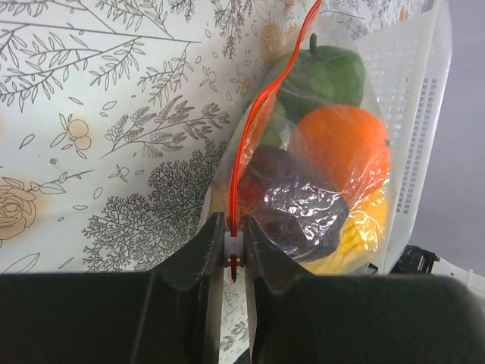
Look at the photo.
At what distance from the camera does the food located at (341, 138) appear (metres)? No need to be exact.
It's about 0.19 metres away.
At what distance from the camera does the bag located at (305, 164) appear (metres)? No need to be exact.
It's about 0.19 metres away.
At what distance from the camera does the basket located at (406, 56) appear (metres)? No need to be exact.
It's about 0.33 metres away.
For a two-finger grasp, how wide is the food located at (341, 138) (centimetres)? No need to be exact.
About 7 centimetres, judging by the image.
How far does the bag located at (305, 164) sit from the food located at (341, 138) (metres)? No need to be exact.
Somewhere around 0.03 metres.
